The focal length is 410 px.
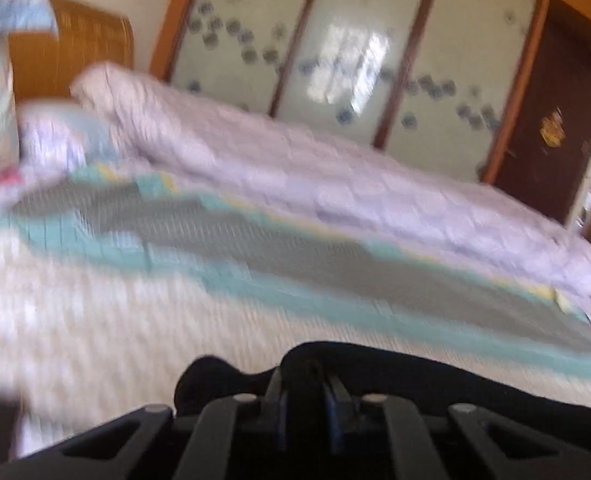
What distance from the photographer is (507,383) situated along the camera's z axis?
508mm

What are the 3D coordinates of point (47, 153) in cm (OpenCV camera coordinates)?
(-56.3, -21.1, 79.0)

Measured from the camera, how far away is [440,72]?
7.108 feet

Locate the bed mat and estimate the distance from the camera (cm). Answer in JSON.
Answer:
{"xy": [137, 313], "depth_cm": 42.0}

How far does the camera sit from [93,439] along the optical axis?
0.071 meters

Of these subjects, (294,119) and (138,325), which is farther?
(294,119)

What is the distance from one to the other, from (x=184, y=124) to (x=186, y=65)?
1.368 m

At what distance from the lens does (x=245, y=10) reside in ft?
6.924

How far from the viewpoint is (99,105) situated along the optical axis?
105.9 centimetres

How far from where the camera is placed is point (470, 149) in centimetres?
229.4

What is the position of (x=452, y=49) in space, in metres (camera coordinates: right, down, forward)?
(0.914, -1.163, 2.112)

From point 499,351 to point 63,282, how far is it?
65.2cm

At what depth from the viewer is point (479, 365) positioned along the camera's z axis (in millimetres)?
535

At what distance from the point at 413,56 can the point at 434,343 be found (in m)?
2.075

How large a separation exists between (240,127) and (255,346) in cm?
109.2

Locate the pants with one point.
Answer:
(547, 406)

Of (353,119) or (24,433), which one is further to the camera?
(353,119)

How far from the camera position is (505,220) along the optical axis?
117.5 centimetres

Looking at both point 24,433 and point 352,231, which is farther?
point 352,231
